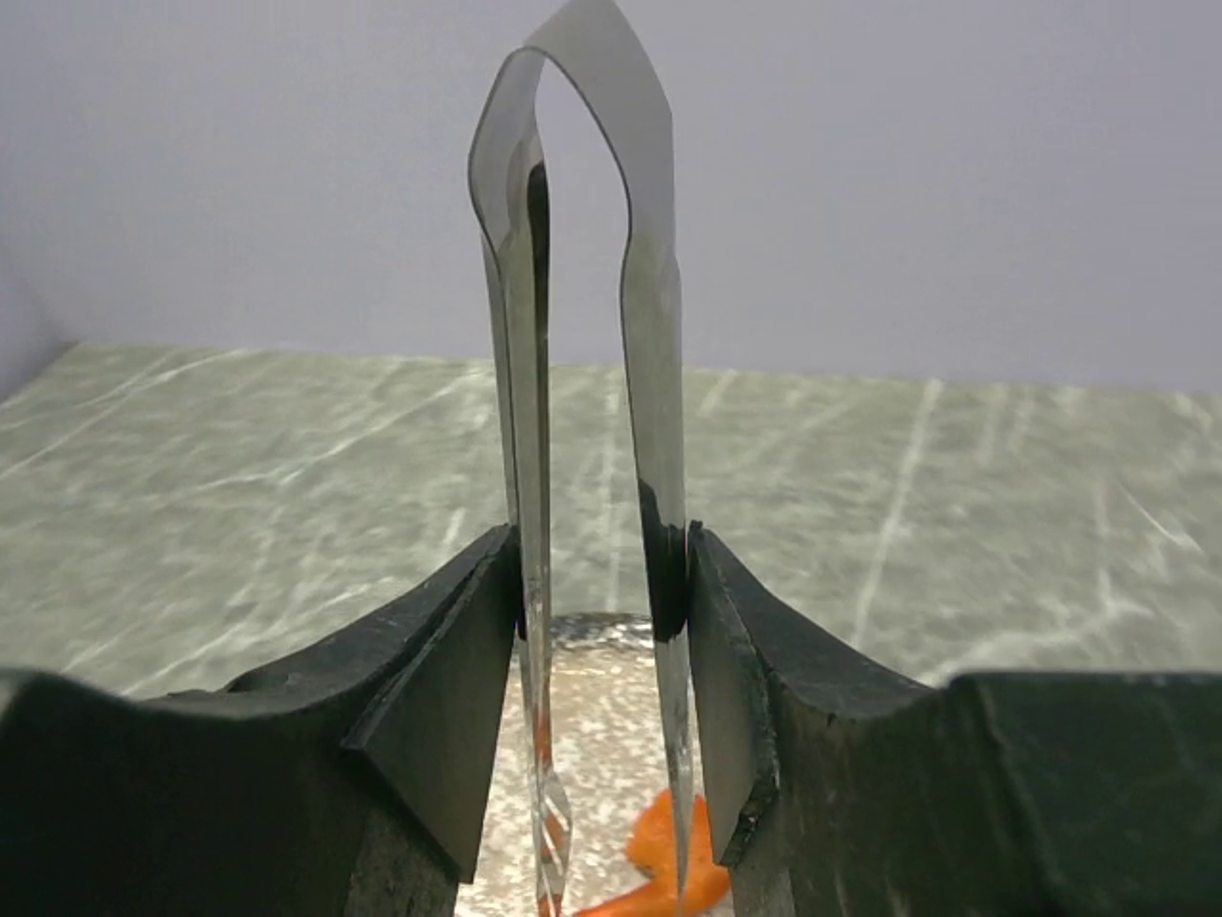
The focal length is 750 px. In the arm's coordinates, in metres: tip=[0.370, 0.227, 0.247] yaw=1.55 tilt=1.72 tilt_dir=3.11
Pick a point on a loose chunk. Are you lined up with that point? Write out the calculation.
Loose chunk: at (659, 870)
Going straight down, the gripper lands: below the image
Gap right in the image ≈ -0.007 m
Gap up in the image ≈ 0.016 m
Image right, in the arm's axes = (cos(yaw), sin(yaw)) = (cos(1.55), sin(1.55)) = (0.021, 1.000)
Image up, in the arm's axes = (-sin(yaw), cos(yaw)) = (-1.000, 0.021)
Move = gap right * image right + gap up * image up = -0.007 * (0.021, 1.000) + 0.016 * (-1.000, 0.021) = (-0.016, -0.007) m
New position = tip + move = (0.370, 0.227) + (-0.016, -0.007) = (0.354, 0.220) m
Length of the move = sqrt((-0.016)^2 + (-0.007)^2) = 0.017 m
Lined up (within 0.02 m)? 0.017 < 0.02, so yes
